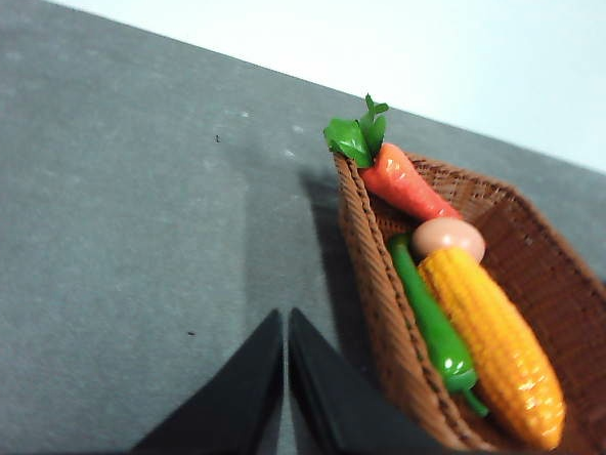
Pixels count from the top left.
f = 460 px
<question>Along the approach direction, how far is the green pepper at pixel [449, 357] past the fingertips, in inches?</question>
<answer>About 5 in.</answer>
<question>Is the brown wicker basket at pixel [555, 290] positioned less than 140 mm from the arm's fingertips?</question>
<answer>No.</answer>
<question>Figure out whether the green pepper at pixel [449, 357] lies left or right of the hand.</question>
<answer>Right.</answer>
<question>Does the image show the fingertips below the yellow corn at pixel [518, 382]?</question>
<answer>No.</answer>
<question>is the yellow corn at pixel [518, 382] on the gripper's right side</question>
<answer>Yes.</answer>
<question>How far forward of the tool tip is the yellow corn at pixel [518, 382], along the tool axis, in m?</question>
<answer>About 0.10 m.</answer>
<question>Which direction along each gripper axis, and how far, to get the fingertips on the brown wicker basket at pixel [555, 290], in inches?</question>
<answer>Right: 8 in / down: 5 in / forward: 9 in.</answer>
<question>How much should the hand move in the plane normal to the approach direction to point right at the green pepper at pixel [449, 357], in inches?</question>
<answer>Right: 4 in / down: 4 in.</answer>
